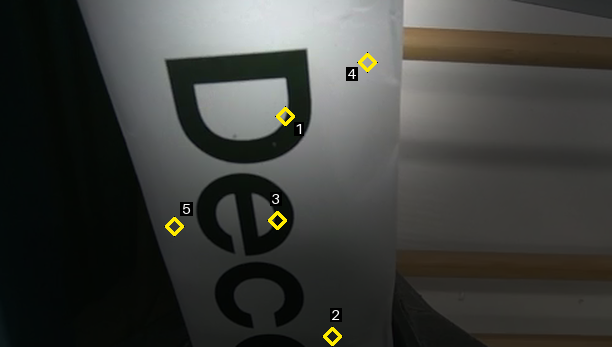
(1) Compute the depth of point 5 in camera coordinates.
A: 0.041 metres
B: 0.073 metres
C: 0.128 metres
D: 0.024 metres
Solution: B
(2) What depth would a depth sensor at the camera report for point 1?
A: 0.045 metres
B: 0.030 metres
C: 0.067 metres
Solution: C
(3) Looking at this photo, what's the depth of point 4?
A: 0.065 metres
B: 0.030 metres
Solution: A
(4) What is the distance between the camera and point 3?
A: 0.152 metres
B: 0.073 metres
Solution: B
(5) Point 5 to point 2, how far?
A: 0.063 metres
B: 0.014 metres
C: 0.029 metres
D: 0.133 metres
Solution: C
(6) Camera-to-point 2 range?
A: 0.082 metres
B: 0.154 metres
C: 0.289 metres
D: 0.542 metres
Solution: A
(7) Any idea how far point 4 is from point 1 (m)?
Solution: 0.012 metres
